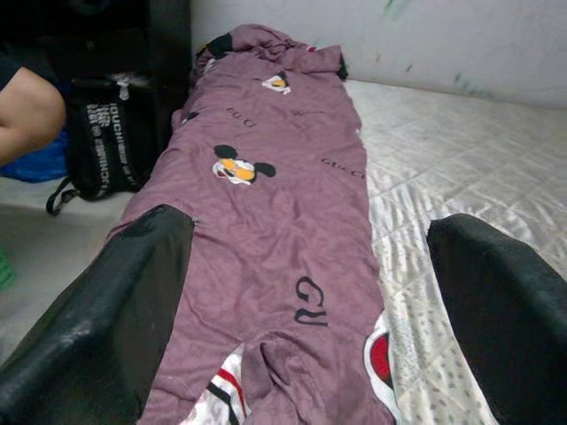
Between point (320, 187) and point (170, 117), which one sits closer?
point (320, 187)

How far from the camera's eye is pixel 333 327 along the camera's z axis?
17.24 inches

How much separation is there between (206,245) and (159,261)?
1.587ft

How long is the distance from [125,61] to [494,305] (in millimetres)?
1141

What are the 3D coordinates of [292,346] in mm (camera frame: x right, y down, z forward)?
(9, 130, 340)

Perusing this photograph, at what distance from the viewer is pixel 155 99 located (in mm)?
1092

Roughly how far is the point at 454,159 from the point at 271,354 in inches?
30.67

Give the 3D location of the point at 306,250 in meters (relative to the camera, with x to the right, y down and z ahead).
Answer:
(0.036, 0.063, 0.546)

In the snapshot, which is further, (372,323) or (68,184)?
(68,184)

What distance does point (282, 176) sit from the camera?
0.72 meters

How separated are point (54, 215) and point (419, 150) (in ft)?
3.71

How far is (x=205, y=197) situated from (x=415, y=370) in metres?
0.42

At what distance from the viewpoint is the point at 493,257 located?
7.3 cm

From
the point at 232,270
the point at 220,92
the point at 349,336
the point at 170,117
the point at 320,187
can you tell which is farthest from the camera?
the point at 170,117

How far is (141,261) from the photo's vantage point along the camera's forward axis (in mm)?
68

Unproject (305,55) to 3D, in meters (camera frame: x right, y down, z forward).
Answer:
(0.076, -0.527, 1.240)

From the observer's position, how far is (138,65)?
1018 millimetres

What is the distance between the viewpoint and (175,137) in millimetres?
831

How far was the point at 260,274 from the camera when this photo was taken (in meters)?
0.50

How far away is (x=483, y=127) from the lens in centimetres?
110.9

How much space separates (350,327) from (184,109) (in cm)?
90.8

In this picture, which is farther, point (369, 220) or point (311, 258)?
point (369, 220)

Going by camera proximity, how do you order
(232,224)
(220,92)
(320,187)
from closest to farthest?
(232,224), (320,187), (220,92)
